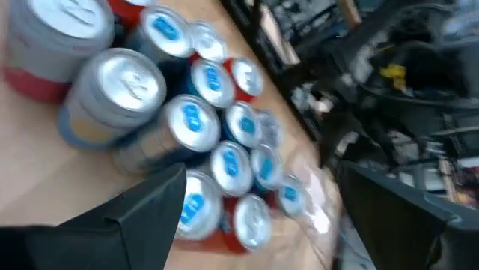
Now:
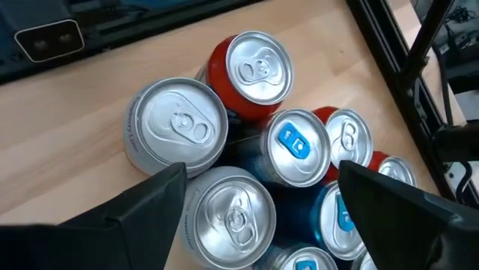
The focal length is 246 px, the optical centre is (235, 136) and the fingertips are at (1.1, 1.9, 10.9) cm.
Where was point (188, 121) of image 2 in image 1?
[74, 5]
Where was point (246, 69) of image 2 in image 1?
out of view
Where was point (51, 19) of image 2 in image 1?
out of view
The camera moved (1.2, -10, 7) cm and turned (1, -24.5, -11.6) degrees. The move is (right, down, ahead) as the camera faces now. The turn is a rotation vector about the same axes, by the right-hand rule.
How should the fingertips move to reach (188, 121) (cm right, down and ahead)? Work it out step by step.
Match in image 1: (74, 5)
Lens distortion: small
With the camera's turn undone = (74, 5) rotated by (-1, 24.5, 11.6) degrees = (221, 12)
Parallax in y = 12 − 121 = -109 px
Pixels from centre = 12 − 136 = -124 px
Depth = (focal length × move down − pixels from centre × move ahead) ÷ parallax = (246 × (-10) − (-124) × 7) ÷ (-109) = (-2460 − (-868)) ÷ (-109) = -1592 ÷ (-109) = 14.6 cm
Right of the camera = (x − centre x) × depth ÷ focal length = (188 − 235) × 14.6 ÷ 246 = -2.8 cm
Down from the camera = (y − centre y) × depth ÷ focal length = (121 − 136) × 14.6 ÷ 246 = -0.9 cm
Offset = (right, down, depth) − fingertips = (-2.8, -0.9, 14.6) − (1.1, 1.9, 10.9) = (-3.9, -2.8, 3.7) cm
Between the fingers? no
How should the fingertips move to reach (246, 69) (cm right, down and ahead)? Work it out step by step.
Match in image 1: out of view, so can't triangulate
Estimated depth ≈ 17.3 cm
Right of the camera = (x − centre x) × depth ÷ focal length = (246 − 235) × 17.3 ÷ 246 = 0.8 cm
Down from the camera = (y − centre y) × depth ÷ focal length = (69 − 136) × 17.3 ÷ 246 = -4.7 cm
Offset = (right, down, depth) − fingertips = (0.8, -4.7, 17.3) − (1.1, 1.9, 10.9) = (-0.3, -6.6, 6.4) cm
Between the fingers? no
